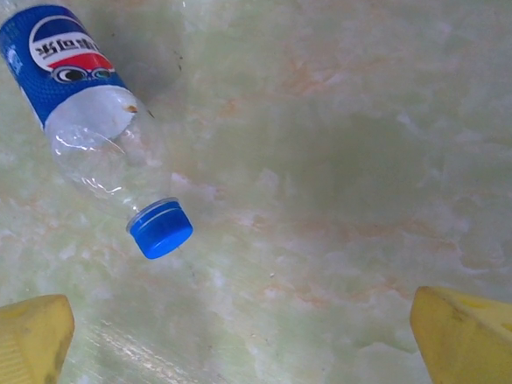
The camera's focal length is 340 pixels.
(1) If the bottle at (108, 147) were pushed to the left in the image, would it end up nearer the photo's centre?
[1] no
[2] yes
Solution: 1
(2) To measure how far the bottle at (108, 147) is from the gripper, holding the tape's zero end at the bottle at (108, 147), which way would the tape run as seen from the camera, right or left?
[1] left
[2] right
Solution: 2
